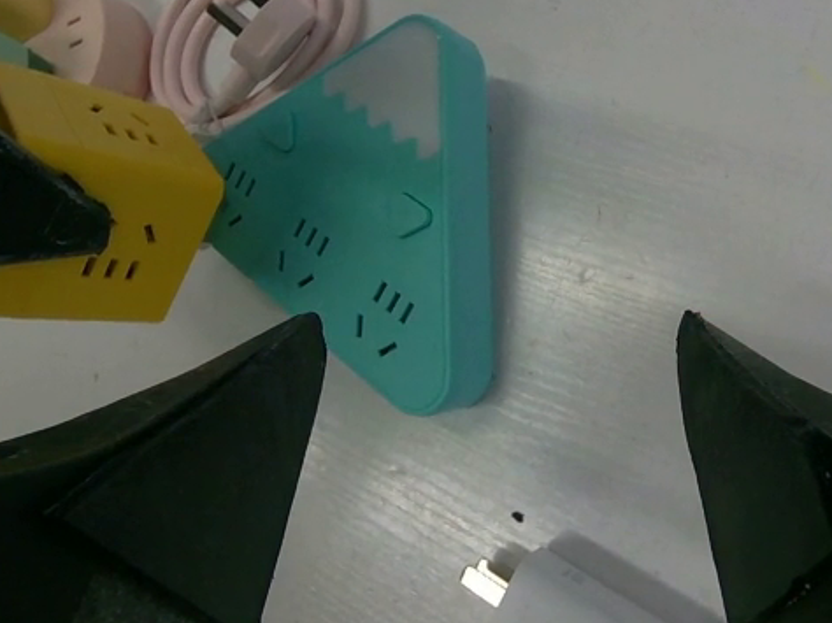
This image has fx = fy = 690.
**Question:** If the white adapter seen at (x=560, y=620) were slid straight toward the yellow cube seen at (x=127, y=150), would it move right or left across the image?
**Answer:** Left.

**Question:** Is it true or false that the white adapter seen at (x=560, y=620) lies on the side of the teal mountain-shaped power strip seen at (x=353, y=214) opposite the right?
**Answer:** False.

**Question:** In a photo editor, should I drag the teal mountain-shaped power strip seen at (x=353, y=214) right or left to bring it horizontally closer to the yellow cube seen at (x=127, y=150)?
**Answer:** Left.

